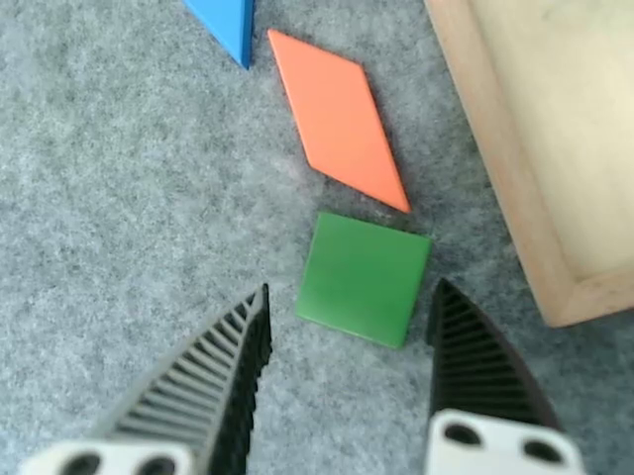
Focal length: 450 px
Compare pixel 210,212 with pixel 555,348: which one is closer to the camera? Pixel 555,348
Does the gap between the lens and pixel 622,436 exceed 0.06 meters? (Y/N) Y
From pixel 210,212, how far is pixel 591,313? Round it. 0.12 meters
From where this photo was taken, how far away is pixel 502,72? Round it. 0.13 meters
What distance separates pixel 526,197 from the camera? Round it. 0.13 meters
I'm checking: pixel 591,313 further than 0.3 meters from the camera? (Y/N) N
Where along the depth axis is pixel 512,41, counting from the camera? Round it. 0.13 meters
